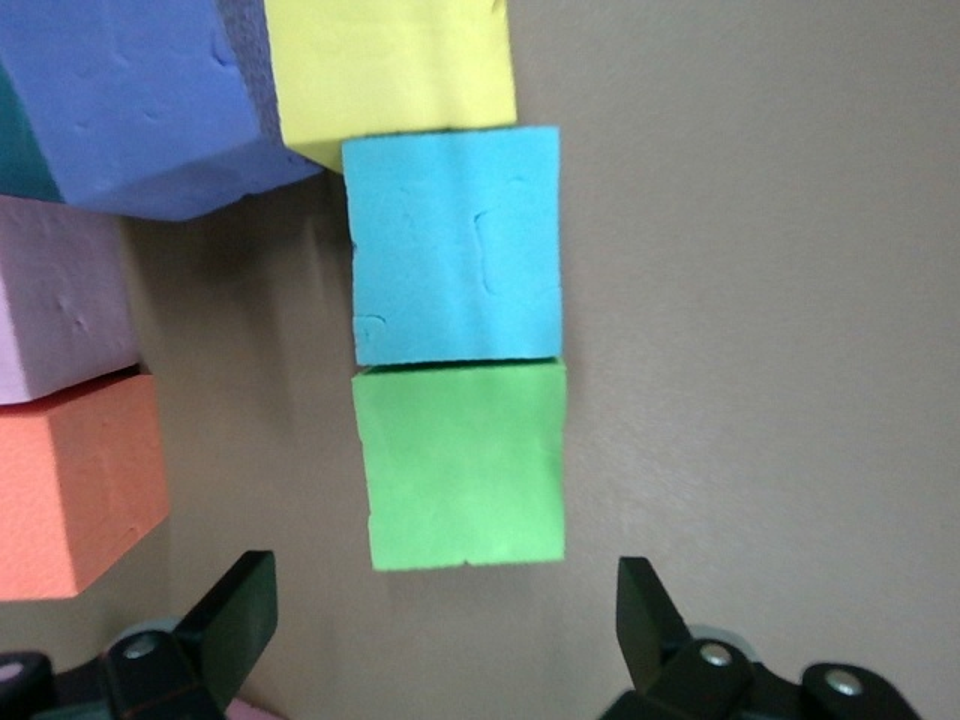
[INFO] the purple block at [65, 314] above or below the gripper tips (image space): above
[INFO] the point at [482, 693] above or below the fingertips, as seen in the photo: below
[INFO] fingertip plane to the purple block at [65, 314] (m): 0.029
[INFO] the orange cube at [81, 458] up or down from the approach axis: up
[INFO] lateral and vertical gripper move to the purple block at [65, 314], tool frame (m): 0.126 left and 0.077 up
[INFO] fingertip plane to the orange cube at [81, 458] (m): 0.022
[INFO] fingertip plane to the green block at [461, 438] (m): 0.006
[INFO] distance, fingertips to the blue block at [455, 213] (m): 0.104
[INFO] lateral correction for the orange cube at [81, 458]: left
